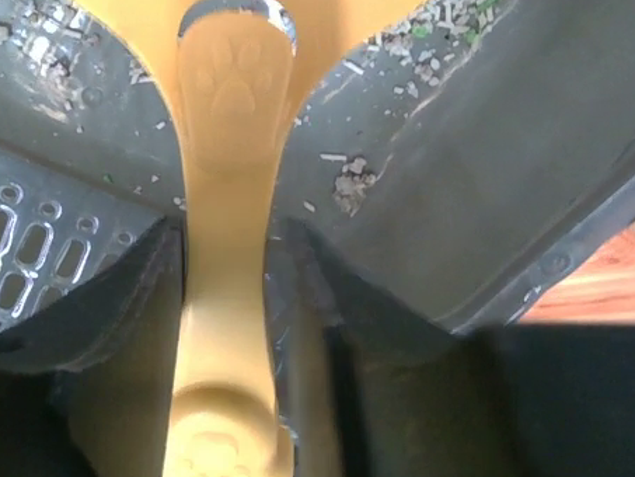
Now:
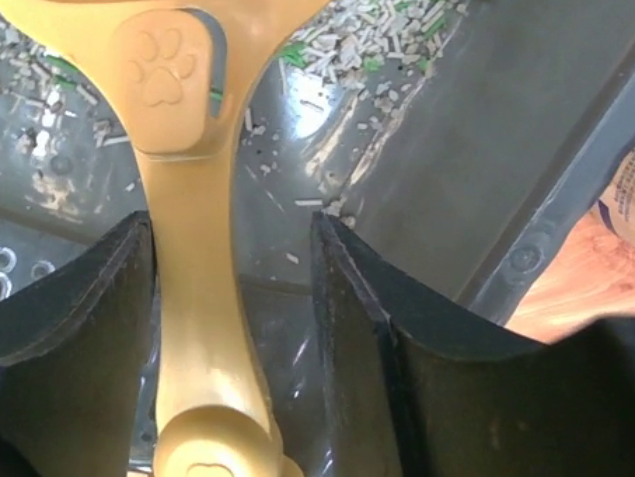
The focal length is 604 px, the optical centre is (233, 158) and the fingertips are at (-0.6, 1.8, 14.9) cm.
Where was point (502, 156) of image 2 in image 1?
[542, 151]
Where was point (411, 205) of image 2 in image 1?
[435, 175]
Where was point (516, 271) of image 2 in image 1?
[543, 274]
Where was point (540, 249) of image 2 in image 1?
[571, 256]
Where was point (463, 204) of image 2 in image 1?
[491, 188]
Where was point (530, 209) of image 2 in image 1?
[572, 221]
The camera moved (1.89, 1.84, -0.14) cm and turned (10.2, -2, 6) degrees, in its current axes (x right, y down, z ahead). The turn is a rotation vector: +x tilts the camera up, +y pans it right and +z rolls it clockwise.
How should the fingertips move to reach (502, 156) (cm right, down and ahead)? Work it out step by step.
Same point in image 1: (542, 151)
Lens distortion: small
Corrected for the turn = (542, 151) rotated by (-10.2, 2, -6) degrees = (575, 226)
Parallax in x = 575 - 502 = 73 px
Pixels from centre = 575 - 233 = 342 px
Depth = (focal length · move right - pixels from centre · move ahead) / parallax = (604 · 1.89 - 342 · (-0.14)) / 73 = (1141.56 - (-47.88)) / 73 = 1189.44 / 73 = 16.3 cm
Right of the camera = (x - centre x) · depth / focal length = (502 - 233) · 16.3 / 604 = 7.3 cm
Down from the camera = (y - centre y) · depth / focal length = (156 - 158) · 16.3 / 604 = -0.1 cm
Offset = (right, down, depth) - fingertips = (7.3, -0.1, 16.3) - (-0.6, 1.8, 14.9) = (7.9, -1.9, 1.4) cm
Between the fingers? no
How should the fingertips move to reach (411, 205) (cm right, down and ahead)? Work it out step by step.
Same point in image 1: (435, 175)
Lens distortion: small
Corrected for the turn = (435, 175) rotated by (-10.2, 2, -6) degrees = (469, 262)
Parallax in x = 469 - 411 = 58 px
Pixels from centre = 469 - 233 = 236 px
Depth = (focal length · move right - pixels from centre · move ahead) / parallax = (604 · 1.89 - 236 · (-0.14)) / 58 = (1141.56 - (-33.04)) / 58 = 1174.6 / 58 = 20.3 cm
Right of the camera = (x - centre x) · depth / focal length = (411 - 233) · 20.3 / 604 = 6.0 cm
Down from the camera = (y - centre y) · depth / focal length = (205 - 158) · 20.3 / 604 = 1.6 cm
Offset = (right, down, depth) - fingertips = (6.0, 1.6, 20.3) - (-0.6, 1.8, 14.9) = (6.6, -0.2, 5.4) cm
Between the fingers? no
